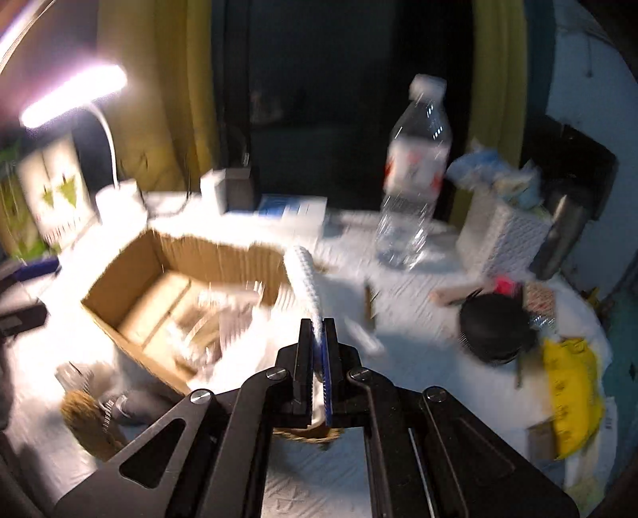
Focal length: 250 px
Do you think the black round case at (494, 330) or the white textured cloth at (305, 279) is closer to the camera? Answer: The white textured cloth.
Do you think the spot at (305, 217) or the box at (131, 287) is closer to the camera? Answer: The box at (131, 287).
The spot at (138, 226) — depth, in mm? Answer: Approx. 341 millimetres.
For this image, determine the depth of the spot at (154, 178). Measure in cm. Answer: Approx. 45.6 centimetres.
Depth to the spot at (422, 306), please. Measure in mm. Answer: Approx. 254 millimetres.
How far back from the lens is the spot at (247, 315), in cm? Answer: Approx. 18.9 centimetres.
